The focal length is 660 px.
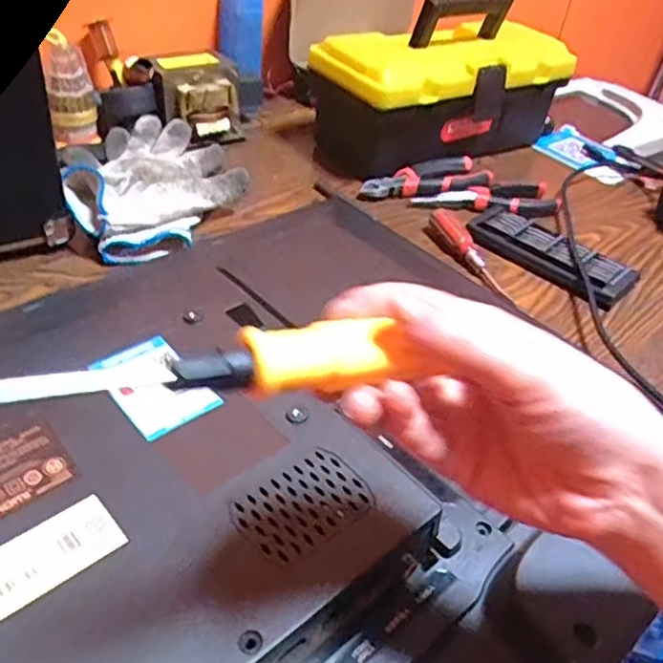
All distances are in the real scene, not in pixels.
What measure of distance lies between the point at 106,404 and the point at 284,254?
0.240 meters

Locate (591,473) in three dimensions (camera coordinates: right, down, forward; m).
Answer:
(0.084, 0.046, 0.211)

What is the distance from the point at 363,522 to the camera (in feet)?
0.987

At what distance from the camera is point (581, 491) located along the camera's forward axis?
0.707 feet

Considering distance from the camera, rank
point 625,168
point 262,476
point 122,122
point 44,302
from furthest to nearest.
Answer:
point 625,168 > point 122,122 > point 44,302 > point 262,476

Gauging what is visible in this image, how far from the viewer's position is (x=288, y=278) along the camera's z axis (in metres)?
0.530

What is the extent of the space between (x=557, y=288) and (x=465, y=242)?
0.300 ft

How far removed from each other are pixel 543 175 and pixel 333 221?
0.370 metres

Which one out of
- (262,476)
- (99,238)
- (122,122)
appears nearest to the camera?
(262,476)

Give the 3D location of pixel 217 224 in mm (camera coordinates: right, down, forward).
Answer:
(-105, -98, 605)

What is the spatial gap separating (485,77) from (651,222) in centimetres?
23.1

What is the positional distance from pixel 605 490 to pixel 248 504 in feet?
0.515

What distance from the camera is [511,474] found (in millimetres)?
221

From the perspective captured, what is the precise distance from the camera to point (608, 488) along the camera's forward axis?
0.213 m

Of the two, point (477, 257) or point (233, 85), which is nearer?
point (477, 257)

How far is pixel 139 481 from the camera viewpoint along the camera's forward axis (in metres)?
0.304

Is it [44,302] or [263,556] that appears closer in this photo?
[263,556]

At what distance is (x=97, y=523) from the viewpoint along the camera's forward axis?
0.286 meters

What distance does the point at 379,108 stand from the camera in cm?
64.5

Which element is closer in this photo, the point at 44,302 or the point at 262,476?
the point at 262,476

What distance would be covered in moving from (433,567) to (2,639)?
0.615ft

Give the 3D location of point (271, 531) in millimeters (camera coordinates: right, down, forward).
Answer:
(-27, 89, 292)

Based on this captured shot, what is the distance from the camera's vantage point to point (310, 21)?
794 mm
